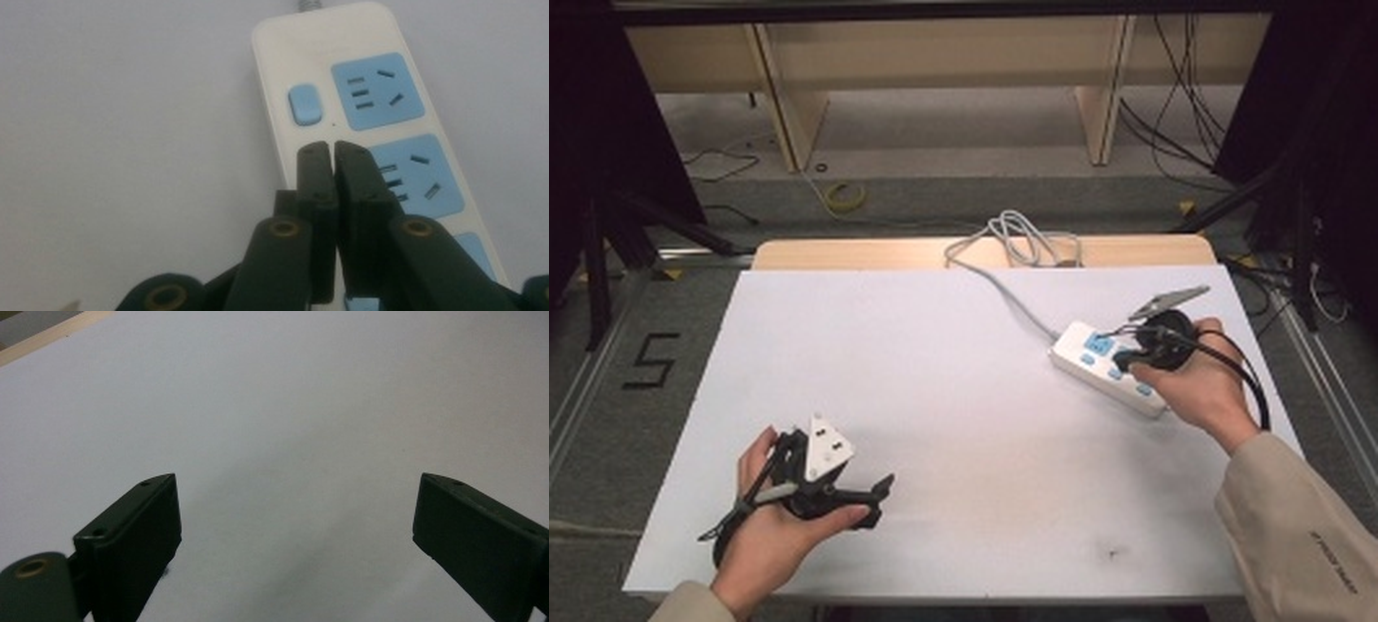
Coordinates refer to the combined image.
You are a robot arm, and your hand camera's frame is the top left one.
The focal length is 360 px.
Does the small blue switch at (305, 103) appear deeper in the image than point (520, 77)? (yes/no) no
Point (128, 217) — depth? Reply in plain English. It's 16.8 cm away.
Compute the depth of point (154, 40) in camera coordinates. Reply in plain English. 20.1 cm.
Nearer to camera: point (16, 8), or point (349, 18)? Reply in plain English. It's point (349, 18).
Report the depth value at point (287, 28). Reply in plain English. It's 16.6 cm away.
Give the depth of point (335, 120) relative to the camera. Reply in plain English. About 14.8 cm from the camera.
